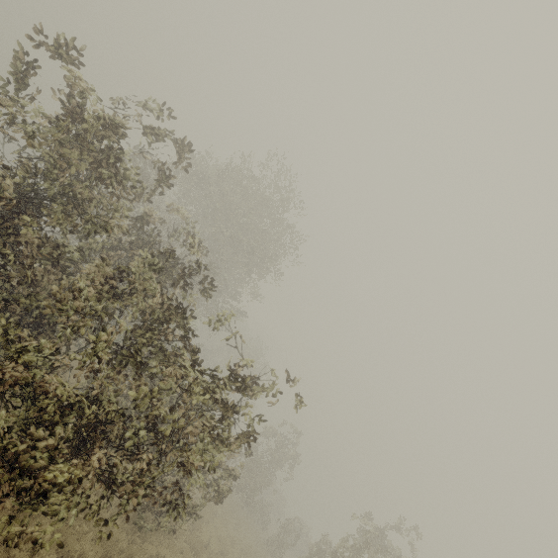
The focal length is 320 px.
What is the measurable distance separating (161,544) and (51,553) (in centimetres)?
537

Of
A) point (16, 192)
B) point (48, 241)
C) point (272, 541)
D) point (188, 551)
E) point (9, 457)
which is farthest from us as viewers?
point (272, 541)

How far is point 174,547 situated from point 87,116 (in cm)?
1247

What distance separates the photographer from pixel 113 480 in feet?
17.3

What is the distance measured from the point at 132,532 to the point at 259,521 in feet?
76.9

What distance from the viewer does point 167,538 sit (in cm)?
1130

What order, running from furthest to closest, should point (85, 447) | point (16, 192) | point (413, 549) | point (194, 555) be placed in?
1. point (413, 549)
2. point (194, 555)
3. point (16, 192)
4. point (85, 447)

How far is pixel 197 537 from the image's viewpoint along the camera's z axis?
43.7 ft

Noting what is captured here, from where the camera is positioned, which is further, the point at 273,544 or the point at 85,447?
the point at 273,544

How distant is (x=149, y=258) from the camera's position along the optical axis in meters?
6.36

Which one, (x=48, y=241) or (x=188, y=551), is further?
(x=188, y=551)

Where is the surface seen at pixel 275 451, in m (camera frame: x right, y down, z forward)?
(-0.31, 14.06, 25.27)

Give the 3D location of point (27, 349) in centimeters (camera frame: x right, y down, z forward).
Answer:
(-379, 107, 479)

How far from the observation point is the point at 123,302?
6331 millimetres

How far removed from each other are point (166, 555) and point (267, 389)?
748cm

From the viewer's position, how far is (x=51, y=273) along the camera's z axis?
8.26 metres

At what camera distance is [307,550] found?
30.2 metres

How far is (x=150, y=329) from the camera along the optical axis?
6.50 metres

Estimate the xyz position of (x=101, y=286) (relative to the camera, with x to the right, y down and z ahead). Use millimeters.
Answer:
(-3281, 148, 5887)

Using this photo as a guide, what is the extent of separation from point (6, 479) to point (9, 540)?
942 millimetres

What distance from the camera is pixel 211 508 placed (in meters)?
16.9

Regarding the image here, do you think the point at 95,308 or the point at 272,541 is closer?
the point at 95,308

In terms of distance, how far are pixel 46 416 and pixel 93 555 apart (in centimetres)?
457
